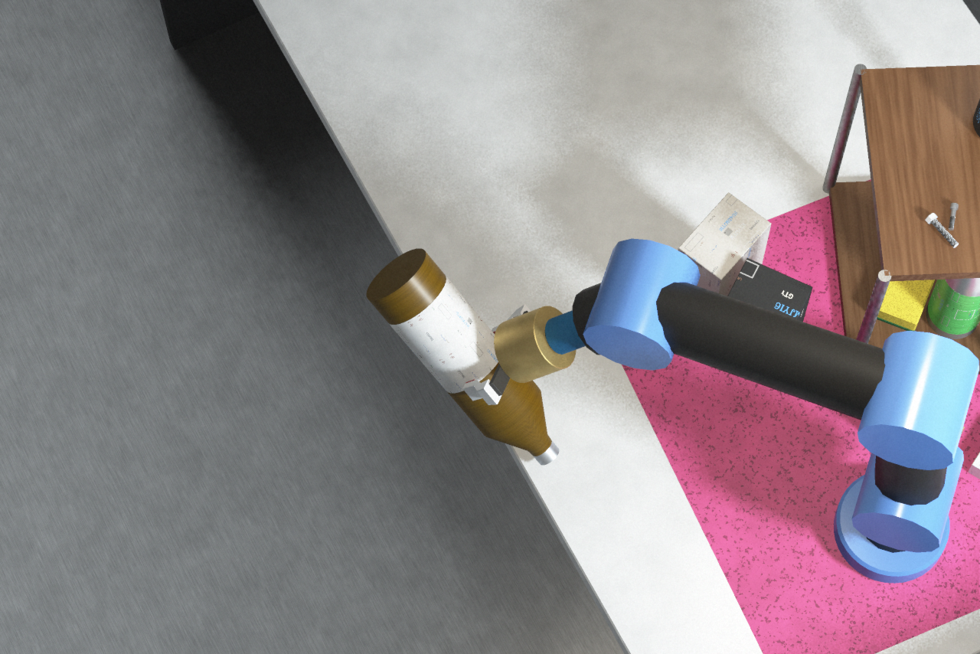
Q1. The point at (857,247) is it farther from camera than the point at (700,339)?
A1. Yes.

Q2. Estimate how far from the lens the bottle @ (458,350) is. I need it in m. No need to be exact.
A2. 2.8

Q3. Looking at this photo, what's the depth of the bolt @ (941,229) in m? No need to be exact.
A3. 2.7

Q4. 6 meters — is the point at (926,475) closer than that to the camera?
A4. Yes.

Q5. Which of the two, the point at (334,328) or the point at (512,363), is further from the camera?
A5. point at (334,328)

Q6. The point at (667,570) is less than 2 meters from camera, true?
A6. No.

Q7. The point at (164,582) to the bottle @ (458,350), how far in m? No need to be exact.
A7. 1.2

